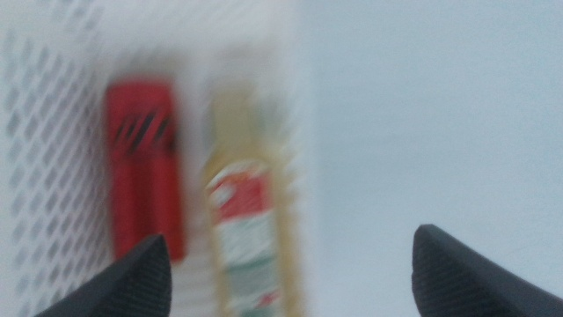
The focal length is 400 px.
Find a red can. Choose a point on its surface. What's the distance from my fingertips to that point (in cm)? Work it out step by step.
Where the fingertips would meet: at (294, 262), depth: about 11.9 cm
Red can: at (142, 167), depth: about 27.6 cm
Ahead = object depth - fingertip depth = 27.6 - 11.9 = 15.7 cm
Right of the fingertips: about -9.9 cm
Down from the fingertips: about -2.5 cm
Total distance = sqrt(ahead^2 + right^2 + down^2) = sqrt(15.7^2 + (-9.9)^2 + (-2.5)^2) = 18.7 cm
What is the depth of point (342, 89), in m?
0.357
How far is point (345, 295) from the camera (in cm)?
33.8
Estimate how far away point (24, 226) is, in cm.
23.4
